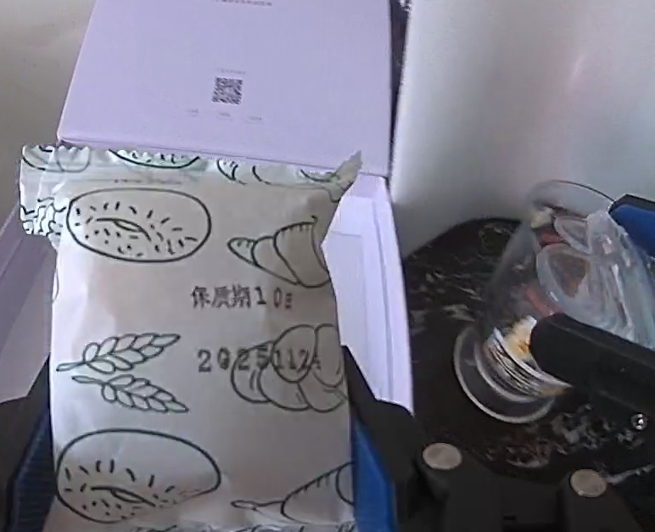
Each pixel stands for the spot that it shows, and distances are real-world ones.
- How much is the distance from the spot at pixel column 276, row 472 to the spot at pixel column 512, row 247?
- They're about 212 millimeters apart.
- In three-dimensional space, how far apart are the spot at pixel column 259, row 339 and the spot at pixel column 187, row 369?
- I get 14 millimeters.
- Straight-line distance, the spot at pixel column 8, row 295 to the spot at pixel column 468, row 495?
- Just about 277 millimeters.
